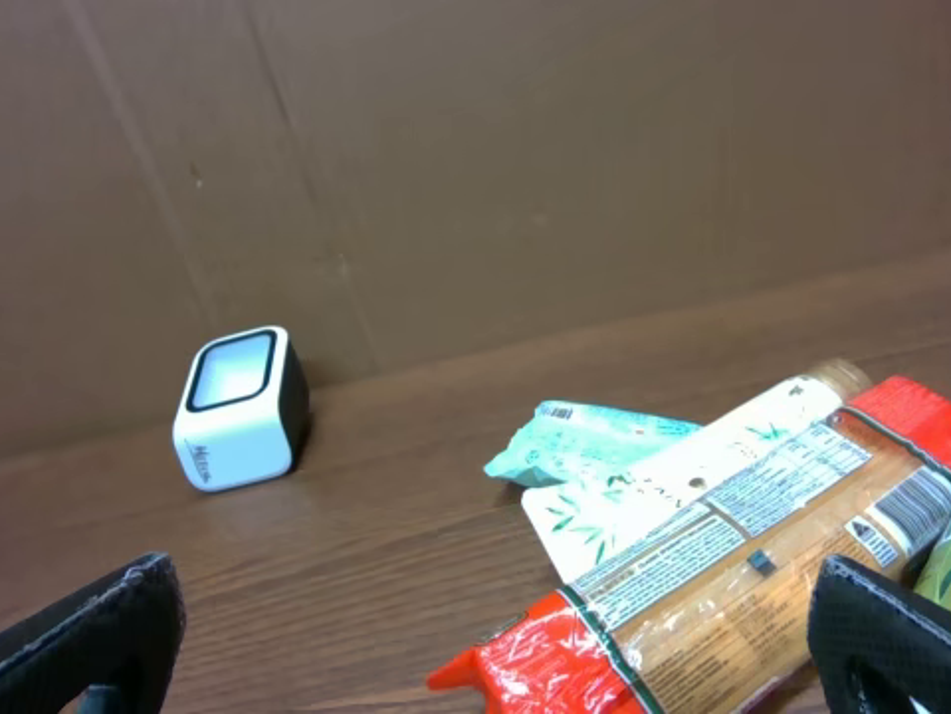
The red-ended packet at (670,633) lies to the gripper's right.
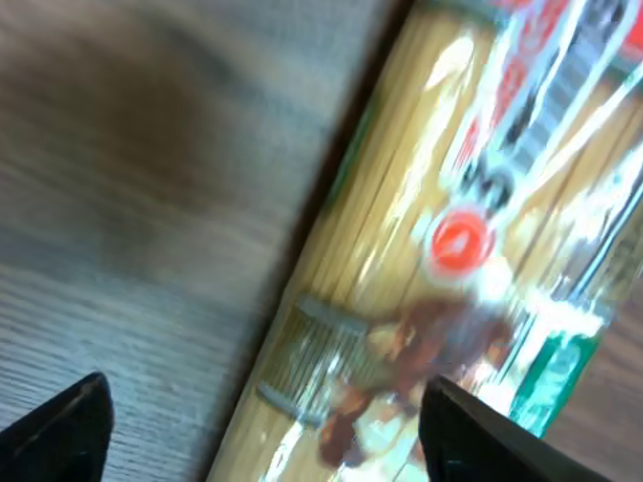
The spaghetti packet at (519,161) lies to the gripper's right.
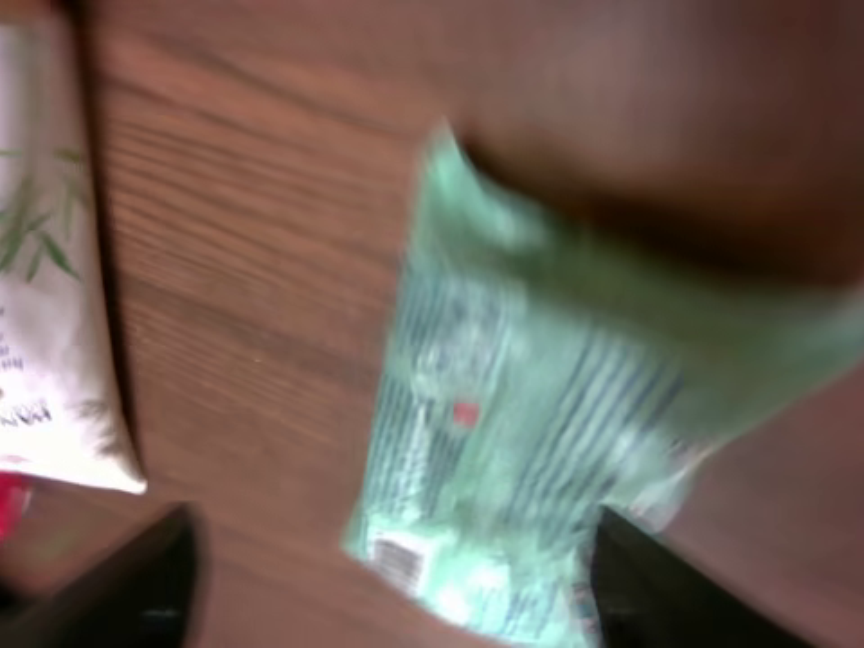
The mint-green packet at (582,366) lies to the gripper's right.
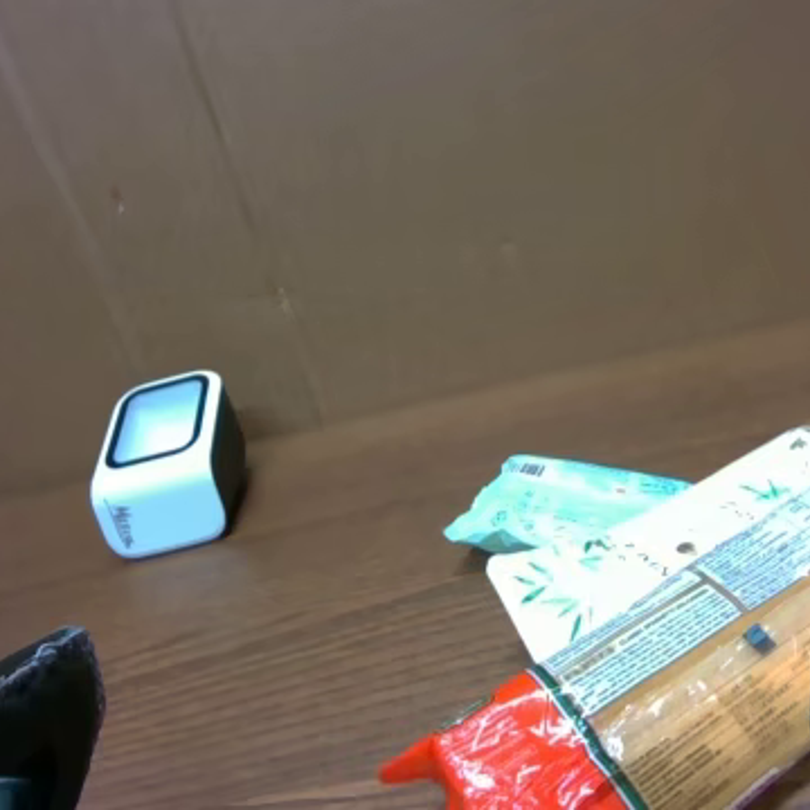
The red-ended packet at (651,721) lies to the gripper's right.
